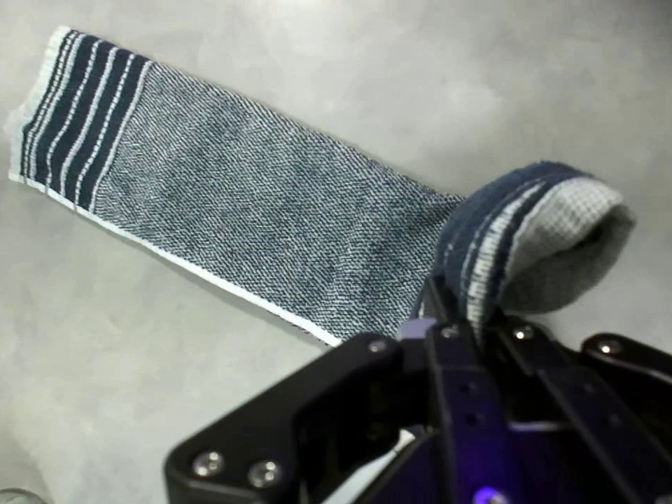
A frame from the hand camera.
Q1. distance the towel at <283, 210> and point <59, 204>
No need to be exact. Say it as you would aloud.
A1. Twenty-three centimetres

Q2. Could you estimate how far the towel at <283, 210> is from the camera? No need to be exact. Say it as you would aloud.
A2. Forty-two centimetres

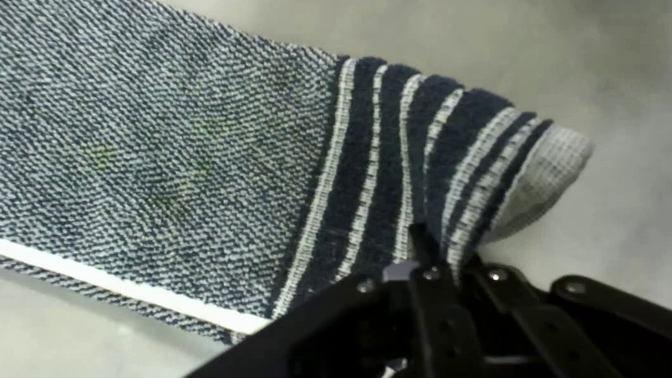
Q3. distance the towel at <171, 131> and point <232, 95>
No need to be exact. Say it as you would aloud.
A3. Three centimetres

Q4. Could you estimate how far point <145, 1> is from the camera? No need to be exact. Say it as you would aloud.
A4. Twenty-three centimetres

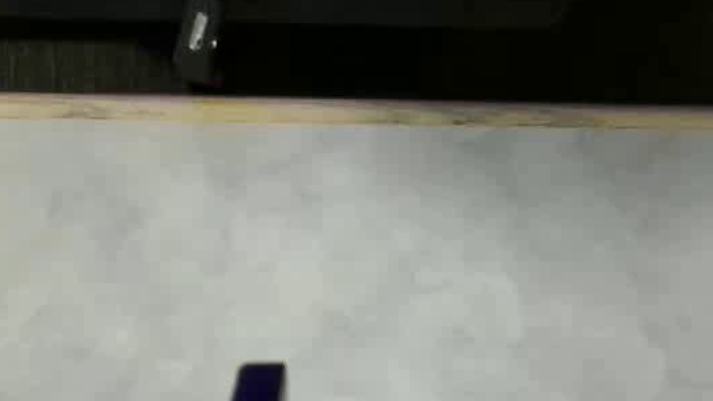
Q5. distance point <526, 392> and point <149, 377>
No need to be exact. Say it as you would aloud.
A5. Twenty centimetres

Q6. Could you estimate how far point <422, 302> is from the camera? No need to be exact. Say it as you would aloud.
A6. Fifty-two centimetres

